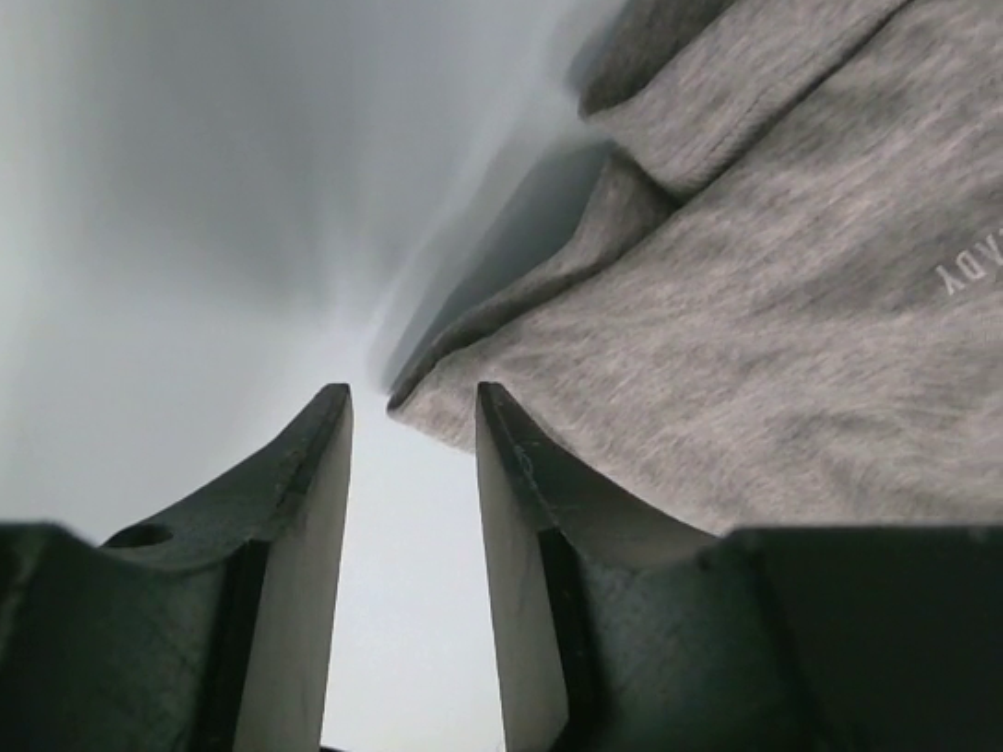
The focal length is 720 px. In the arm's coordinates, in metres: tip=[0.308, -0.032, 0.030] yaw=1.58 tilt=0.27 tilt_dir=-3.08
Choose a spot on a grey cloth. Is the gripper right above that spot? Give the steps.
Grey cloth: at (758, 336)
Spot straight below the gripper: (411, 315)
Offset right in the picture ≈ 0.081 m
Offset up in the picture ≈ -0.003 m
Picture right, in the arm's axes = (cos(yaw), sin(yaw)) = (cos(1.58), sin(1.58)) = (-0.009, 1.000)
Picture up, in the arm's axes = (-sin(yaw), cos(yaw)) = (-1.000, -0.009)
Move = offset right * picture right + offset up * picture up = 0.081 * (-0.009, 1.000) + (-0.003) * (-1.000, -0.009) = (0.002, 0.081) m
Target = tip + move = (0.308, -0.032) + (0.002, 0.081) = (0.310, 0.049) m
Length of the move = sqrt(0.002^2 + 0.081^2) = 0.081 m
Lined up (within 0.02 m)? 0.081 >= 0.02, so no
